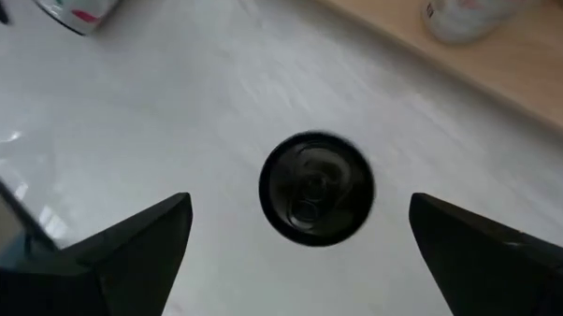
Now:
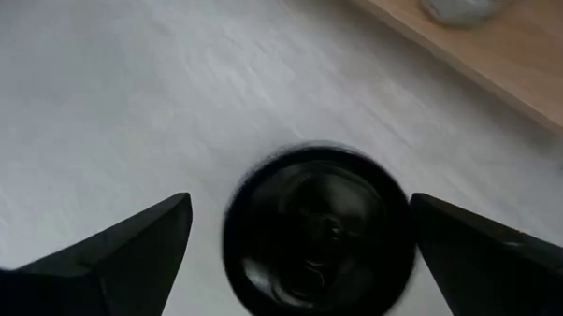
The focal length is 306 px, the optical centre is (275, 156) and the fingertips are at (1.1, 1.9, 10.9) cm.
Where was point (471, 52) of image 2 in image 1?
[470, 66]
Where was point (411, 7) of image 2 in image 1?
[417, 32]
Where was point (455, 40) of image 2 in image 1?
[457, 57]
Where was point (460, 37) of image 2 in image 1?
[462, 55]
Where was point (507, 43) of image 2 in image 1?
[502, 57]
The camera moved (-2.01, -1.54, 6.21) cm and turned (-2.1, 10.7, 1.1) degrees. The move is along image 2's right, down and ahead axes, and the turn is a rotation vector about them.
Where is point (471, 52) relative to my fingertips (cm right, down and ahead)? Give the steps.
Match in image 1: (470, 66)
Lens distortion: small
With the camera's turn undone = (470, 66) rotated by (2.1, -10.7, -1.1) degrees = (397, 60)
Disparity in x = 397 − 471 = -74 px
Pixels from centre = 397 − 275 = 122 px
Depth = (focal length × move right − pixels from centre × move ahead) / disparity = (306 × (-2.01) − 122 × 6.21) / (-74) = (-615.06 − 757.62) / (-74) = -1372.68 / (-74) = 18.5 cm
Right of the camera ≈ 12.0 cm
Down from the camera ≈ -6.4 cm
From the fingertips = (right, down, depth) − fingertips = (12.0, -6.4, 18.5) − (1.1, 1.9, 10.9) = (10.9, -8.3, 7.6) cm
Between the fingers? no
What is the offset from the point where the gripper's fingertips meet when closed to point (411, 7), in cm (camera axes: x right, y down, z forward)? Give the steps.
Match in image 1: (417, 32)
Lens distortion: small
With the camera's turn undone = (417, 32) rotated by (2.1, -10.7, -1.1) degrees = (352, 25)
Disparity in x = 352 − 411 = -59 px
Pixels from centre = 352 − 275 = 77 px
Depth = (focal length × move right − pixels from centre × move ahead) / disparity = (306 × (-2.01) − 77 × 6.21) / (-59) = (-615.06 − 478.17) / (-59) = -1093.23 / (-59) = 18.5 cm
Right of the camera = (x − centre x) × depth / focal length = (411 − 275) × 18.5 / 306 = 8.2 cm
Down from the camera = (y − centre y) × depth / focal length = (7 − 156) × 18.5 / 306 = -9.0 cm
From the fingertips = (right, down, depth) − fingertips = (8.2, -9.0, 18.5) − (1.1, 1.9, 10.9) = (7.1, -10.9, 7.6) cm
Between the fingers? no
